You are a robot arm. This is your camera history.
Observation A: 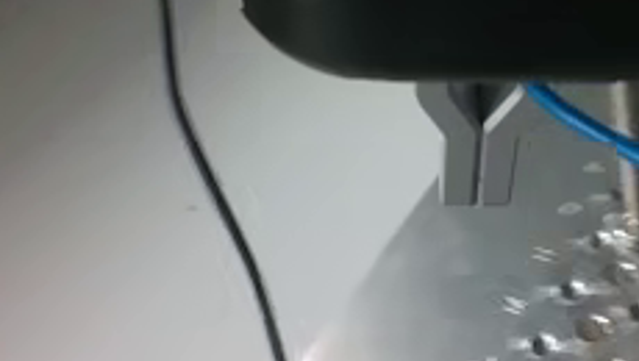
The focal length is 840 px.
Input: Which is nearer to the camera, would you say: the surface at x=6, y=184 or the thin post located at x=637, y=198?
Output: Looking at the surface at x=6, y=184 and the thin post located at x=637, y=198, what sits nearer the lens is the thin post located at x=637, y=198.
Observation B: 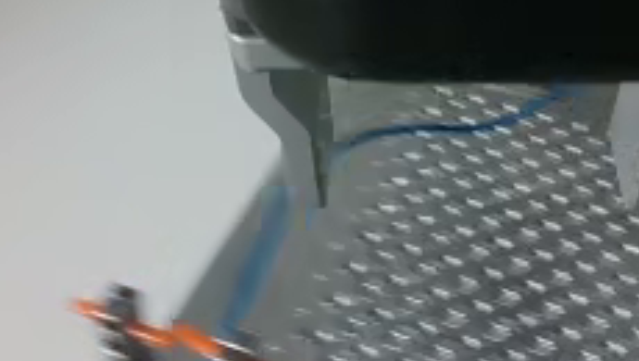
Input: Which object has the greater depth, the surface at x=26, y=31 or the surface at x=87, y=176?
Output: Of the two, the surface at x=26, y=31 and the surface at x=87, y=176, the farther is the surface at x=26, y=31.
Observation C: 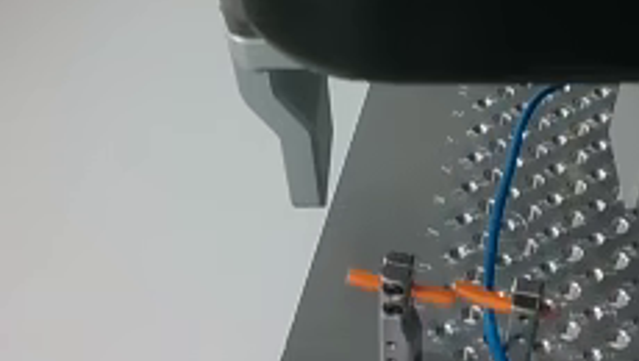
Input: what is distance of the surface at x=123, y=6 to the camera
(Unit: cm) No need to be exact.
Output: The z-distance from the camera to the surface at x=123, y=6 is 168 centimeters.
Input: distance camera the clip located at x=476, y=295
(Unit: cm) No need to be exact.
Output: By my estimate, the clip located at x=476, y=295 is 17 centimeters from the camera.
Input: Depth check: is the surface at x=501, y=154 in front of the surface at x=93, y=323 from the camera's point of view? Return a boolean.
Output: True
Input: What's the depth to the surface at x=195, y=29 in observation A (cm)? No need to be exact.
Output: The camera's distance to the surface at x=195, y=29 in observation A comes out to 189 centimeters.
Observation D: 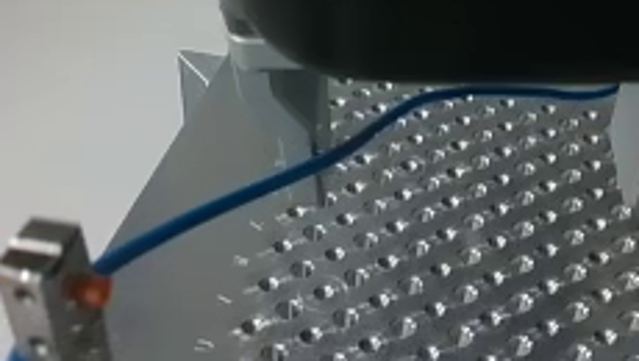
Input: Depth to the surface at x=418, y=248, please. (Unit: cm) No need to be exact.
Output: From where the picture was taken, the surface at x=418, y=248 is about 32 centimeters away.
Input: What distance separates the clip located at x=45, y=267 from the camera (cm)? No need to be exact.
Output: By my estimate, the clip located at x=45, y=267 is 8 centimeters from the camera.
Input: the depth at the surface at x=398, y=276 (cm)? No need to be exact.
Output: In this image, the depth of the surface at x=398, y=276 is roughly 31 centimeters.
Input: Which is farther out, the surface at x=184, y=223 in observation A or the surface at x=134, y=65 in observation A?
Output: In terms of distance to the camera, between the surface at x=184, y=223 in observation A and the surface at x=134, y=65 in observation A the larger belongs to the surface at x=134, y=65 in observation A.
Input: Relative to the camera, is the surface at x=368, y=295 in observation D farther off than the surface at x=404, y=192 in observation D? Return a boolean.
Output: False
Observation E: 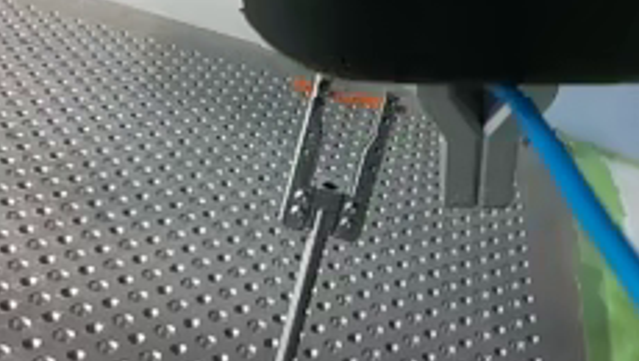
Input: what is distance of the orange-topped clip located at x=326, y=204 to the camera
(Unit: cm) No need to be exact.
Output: The orange-topped clip located at x=326, y=204 lies at roughly 32 centimeters from the camera.
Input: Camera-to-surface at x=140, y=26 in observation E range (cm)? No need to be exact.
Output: The distance from the camera to the surface at x=140, y=26 in observation E is 76 centimeters.
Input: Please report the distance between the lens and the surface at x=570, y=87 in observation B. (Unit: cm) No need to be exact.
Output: Along the camera's viewing axis, the surface at x=570, y=87 in observation B is 48 centimeters out.
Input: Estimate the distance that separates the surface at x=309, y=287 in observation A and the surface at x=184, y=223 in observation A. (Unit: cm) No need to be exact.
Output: A string stretched from the surface at x=309, y=287 in observation A to the surface at x=184, y=223 in observation A would measure 31 centimeters.
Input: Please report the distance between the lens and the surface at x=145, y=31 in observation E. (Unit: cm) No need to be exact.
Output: Looking through the camera, the surface at x=145, y=31 in observation E is about 75 centimeters away.
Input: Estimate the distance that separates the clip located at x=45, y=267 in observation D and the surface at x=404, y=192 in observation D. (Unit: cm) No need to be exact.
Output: The Euclidean distance from the clip located at x=45, y=267 in observation D to the surface at x=404, y=192 in observation D measures 27 centimeters.
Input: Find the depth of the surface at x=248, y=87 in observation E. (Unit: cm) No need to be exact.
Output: Measured from the camera, the surface at x=248, y=87 in observation E is 70 centimeters away.
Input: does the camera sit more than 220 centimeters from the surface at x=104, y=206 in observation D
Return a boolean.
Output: False
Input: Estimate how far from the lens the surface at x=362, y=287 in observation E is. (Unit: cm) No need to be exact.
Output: Along the camera's viewing axis, the surface at x=362, y=287 in observation E is 48 centimeters out.
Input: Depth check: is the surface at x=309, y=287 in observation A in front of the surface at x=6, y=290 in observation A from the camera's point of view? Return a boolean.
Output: True
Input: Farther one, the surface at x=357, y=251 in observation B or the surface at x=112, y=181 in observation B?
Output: Depth comparison of the surface at x=357, y=251 in observation B and the surface at x=112, y=181 in observation B: the farther is the surface at x=112, y=181 in observation B.
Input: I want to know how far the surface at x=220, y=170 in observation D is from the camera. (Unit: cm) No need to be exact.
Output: The z-distance from the camera to the surface at x=220, y=170 in observation D is 36 centimeters.
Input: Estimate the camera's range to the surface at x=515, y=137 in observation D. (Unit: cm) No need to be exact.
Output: The camera sees the surface at x=515, y=137 in observation D at a depth of 38 centimeters.
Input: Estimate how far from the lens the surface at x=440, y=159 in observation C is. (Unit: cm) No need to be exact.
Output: The range from the camera to the surface at x=440, y=159 in observation C is 41 centimeters.
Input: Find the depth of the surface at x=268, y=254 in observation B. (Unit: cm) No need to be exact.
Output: The depth of the surface at x=268, y=254 in observation B is 39 centimeters.
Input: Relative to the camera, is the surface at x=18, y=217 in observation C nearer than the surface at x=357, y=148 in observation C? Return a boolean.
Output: False
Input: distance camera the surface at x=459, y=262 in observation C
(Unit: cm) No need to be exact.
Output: The range from the camera to the surface at x=459, y=262 in observation C is 37 centimeters.
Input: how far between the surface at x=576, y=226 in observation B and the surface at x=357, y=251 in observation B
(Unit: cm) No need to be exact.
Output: The surface at x=576, y=226 in observation B and the surface at x=357, y=251 in observation B are 11 centimeters apart.
